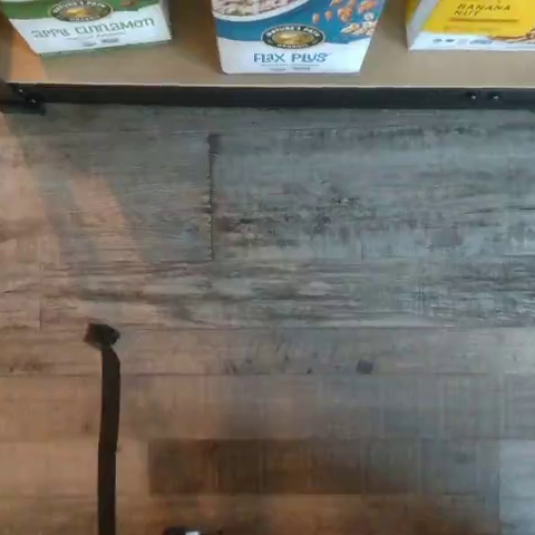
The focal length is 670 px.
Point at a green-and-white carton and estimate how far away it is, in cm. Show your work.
Pixel: (56, 27)
Edge pixels: (15, 27), (168, 27)
Size in pixels = 168 - 15 = 153 px
Actual size ~ 12.7 cm
Distance = focal length * actual size / size in pixels = 670 * 12.7 / 153 = 55.6 cm
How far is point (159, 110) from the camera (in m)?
0.696
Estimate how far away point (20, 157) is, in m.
0.702
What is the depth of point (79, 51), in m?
0.614
